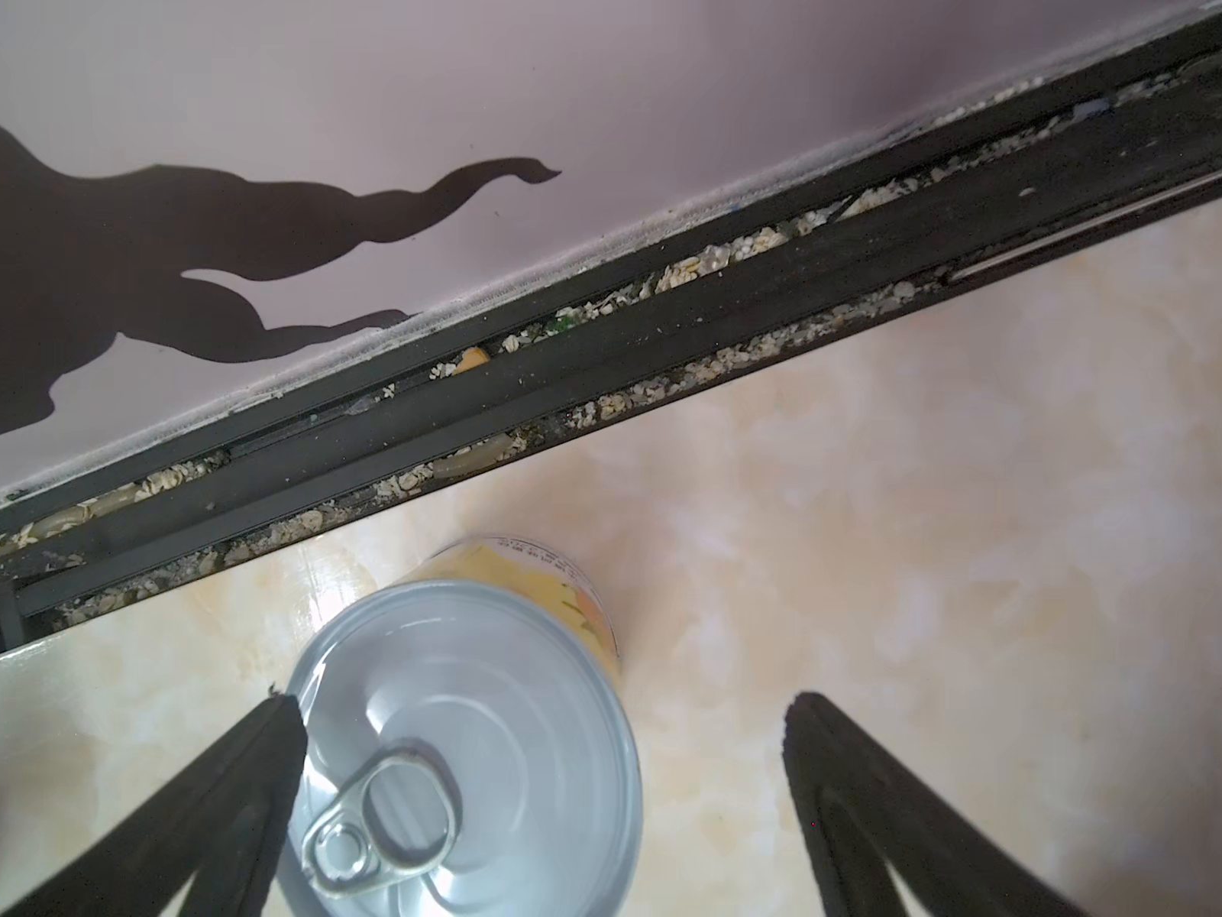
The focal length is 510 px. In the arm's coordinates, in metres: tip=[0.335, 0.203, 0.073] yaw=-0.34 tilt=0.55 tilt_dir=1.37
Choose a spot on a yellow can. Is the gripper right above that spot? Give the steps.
Yellow can: at (470, 738)
Spot straight below the gripper: (534, 723)
Error right in the picture ≈ -0.013 m
Error up in the picture ≈ -0.003 m
Picture right, in the arm's axes = (cos(yaw), sin(yaw)) = (cos(-0.34), sin(-0.34)) = (0.943, -0.333)
Picture up, in the arm's axes = (-sin(yaw), cos(yaw)) = (0.333, 0.943)
Move = error right × picture right + error up × picture up = -0.013 × (0.943, -0.333) + (-0.003) × (0.333, 0.943) = (-0.013, 0.002) m
Goal = tip + move = (0.335, 0.203) + (-0.013, 0.002) = (0.322, 0.205) m
Length of the move = √((-0.013)² + 0.002²) = 0.013 m
Lined up (within 0.02 m)? 0.013 < 0.02, so yes
